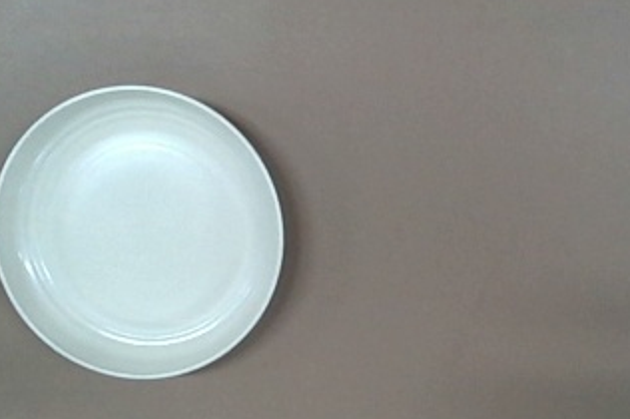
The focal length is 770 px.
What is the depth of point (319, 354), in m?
0.54
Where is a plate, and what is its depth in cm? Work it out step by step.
Position in the image: (138, 232)
Edges: (136, 86), (136, 378)
Size in the image = 378 - 86 = 292 px
Physical size ≈ 19.9 cm
Distance = focal length × physical size / size in the image = 770 × 19.9 / 292 = 52.5 cm
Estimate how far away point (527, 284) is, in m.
0.53
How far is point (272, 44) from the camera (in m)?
0.52
